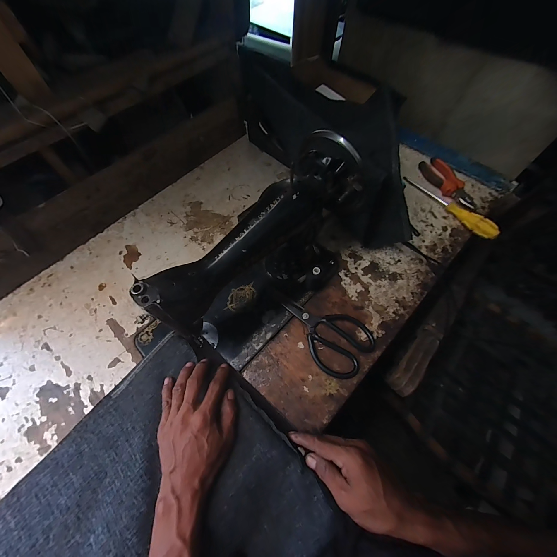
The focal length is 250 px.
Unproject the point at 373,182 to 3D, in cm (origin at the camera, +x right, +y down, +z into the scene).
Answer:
(15.4, -15.5, 40.3)

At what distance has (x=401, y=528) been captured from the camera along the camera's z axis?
270mm

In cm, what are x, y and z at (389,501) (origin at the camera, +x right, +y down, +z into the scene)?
(12.5, 25.1, 28.0)

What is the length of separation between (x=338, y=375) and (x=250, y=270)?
0.800 feet

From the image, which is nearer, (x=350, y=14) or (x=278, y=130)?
(x=278, y=130)

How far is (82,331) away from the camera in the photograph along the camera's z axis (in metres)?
0.44

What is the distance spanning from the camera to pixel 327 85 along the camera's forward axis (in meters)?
0.65

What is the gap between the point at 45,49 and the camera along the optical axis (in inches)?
18.92

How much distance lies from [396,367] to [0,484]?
2.095ft

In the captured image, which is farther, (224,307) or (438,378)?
(438,378)

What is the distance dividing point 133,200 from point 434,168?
0.76 m

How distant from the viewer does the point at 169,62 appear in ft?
1.79

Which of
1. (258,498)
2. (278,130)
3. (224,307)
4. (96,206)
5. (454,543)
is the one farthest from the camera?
(96,206)

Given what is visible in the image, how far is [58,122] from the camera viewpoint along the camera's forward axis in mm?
473

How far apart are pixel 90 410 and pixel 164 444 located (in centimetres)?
15.1

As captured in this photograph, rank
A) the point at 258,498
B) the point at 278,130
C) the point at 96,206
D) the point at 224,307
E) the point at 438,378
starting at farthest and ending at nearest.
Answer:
the point at 438,378, the point at 96,206, the point at 278,130, the point at 224,307, the point at 258,498

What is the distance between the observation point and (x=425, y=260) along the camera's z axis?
0.48m

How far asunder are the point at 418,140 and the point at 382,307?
20.69 inches

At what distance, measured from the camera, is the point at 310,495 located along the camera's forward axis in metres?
0.32

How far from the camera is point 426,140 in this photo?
2.185ft

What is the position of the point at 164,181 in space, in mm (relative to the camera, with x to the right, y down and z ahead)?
(-328, -278, 715)

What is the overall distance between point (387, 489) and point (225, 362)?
0.27 meters
